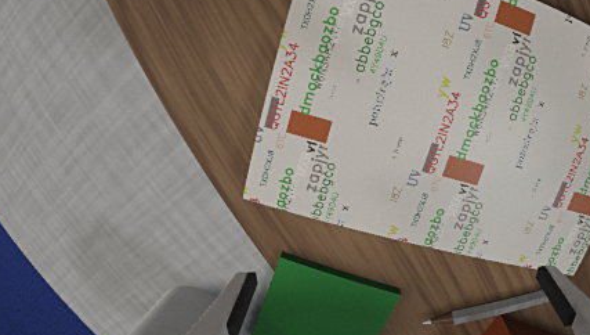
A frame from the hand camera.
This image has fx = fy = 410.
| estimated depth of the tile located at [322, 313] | 25 centimetres |
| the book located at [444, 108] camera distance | 18 centimetres |
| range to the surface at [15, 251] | 138 centimetres |
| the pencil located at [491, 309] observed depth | 23 centimetres |
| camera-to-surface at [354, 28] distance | 18 centimetres |
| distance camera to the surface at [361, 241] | 24 centimetres |
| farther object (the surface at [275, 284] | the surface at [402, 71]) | the surface at [275, 284] |
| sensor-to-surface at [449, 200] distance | 20 centimetres |
